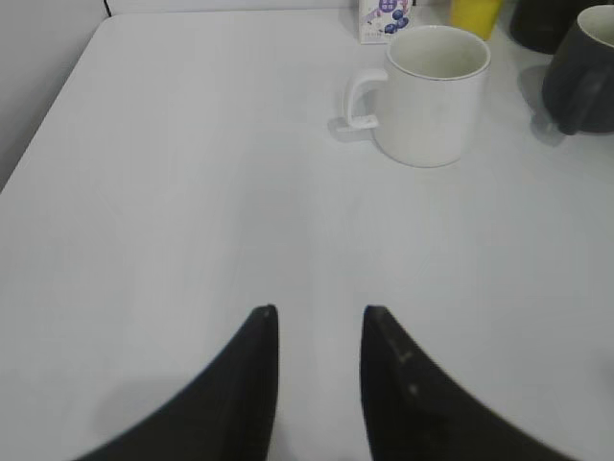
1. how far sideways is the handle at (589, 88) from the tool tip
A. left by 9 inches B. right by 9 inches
B
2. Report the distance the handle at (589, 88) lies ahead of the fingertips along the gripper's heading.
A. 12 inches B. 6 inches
A
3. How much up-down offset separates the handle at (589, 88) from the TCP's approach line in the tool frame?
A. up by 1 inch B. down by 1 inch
A
